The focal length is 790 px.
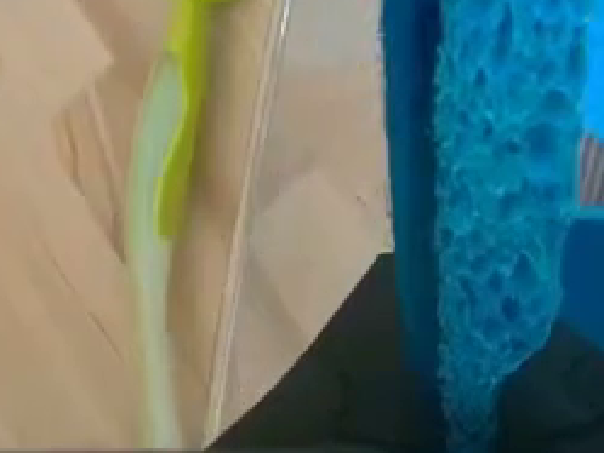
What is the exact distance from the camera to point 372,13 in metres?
0.257

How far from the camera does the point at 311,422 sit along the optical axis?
0.063 m

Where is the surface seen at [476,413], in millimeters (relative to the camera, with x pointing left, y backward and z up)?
(-16, -74, -17)

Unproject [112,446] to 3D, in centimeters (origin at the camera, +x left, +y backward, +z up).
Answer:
(7.7, -33.7, -8.9)

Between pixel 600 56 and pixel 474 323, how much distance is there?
0.163 metres

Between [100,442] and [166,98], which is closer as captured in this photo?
[166,98]

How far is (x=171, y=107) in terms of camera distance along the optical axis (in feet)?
0.899

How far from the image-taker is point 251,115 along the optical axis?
283 mm

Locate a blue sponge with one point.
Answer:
[491,76]

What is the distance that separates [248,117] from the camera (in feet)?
0.931

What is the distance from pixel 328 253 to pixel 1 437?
18.5 cm

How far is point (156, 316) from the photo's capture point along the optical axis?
0.299 m

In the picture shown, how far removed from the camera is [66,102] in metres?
0.318

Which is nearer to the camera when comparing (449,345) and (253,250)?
(449,345)

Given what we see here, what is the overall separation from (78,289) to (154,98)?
0.098 meters

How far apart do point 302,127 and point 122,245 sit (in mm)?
93

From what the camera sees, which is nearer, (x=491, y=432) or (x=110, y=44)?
(x=491, y=432)

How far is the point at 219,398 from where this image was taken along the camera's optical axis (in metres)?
0.310
